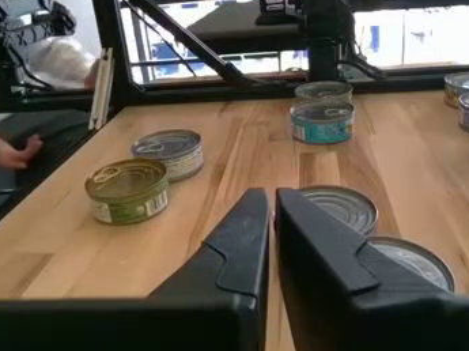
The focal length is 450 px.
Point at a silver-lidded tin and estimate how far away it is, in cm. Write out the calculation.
Location: (324, 120)
Edge pixels: (292, 122), (354, 122)
Span in pixels = 354 - 292 = 62 px
True span ≈ 7.8 cm
Depth = focal length × true span / span in pixels = 450 × 7.8 / 62 = 56.6 cm
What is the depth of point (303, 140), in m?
0.579
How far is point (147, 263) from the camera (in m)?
0.382
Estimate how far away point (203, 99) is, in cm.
79.2
